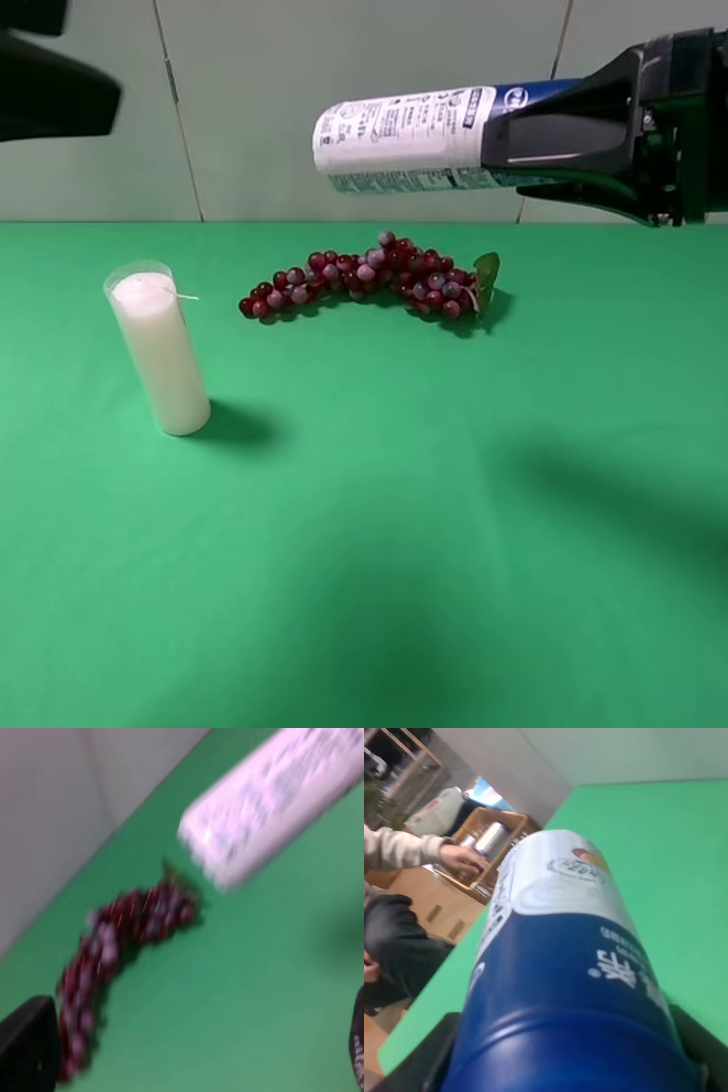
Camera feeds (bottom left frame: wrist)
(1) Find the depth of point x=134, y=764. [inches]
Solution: It's roughly 26.4in from the lens.
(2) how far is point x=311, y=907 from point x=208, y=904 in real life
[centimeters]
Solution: It's about 10.5cm.
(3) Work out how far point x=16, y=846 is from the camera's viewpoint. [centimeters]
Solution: It's 55.6cm away.
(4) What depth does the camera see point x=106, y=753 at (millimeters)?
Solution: Around 619mm.
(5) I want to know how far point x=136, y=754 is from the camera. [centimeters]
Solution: I'd estimate 66.6cm.
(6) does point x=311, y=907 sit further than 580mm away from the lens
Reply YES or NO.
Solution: NO
